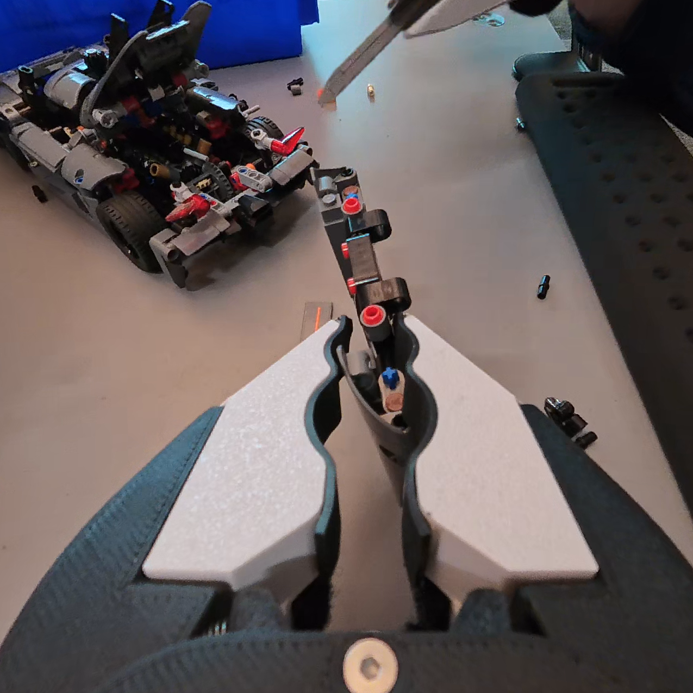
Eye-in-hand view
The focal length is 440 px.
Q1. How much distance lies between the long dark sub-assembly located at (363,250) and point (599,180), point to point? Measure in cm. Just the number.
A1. 22.7

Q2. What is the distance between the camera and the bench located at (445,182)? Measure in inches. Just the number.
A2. 12.8

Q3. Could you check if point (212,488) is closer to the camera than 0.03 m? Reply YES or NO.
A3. NO

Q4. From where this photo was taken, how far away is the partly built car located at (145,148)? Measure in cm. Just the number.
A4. 30.2

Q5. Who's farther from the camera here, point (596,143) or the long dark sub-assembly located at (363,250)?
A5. point (596,143)

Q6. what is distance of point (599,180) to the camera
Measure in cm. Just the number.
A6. 28.3

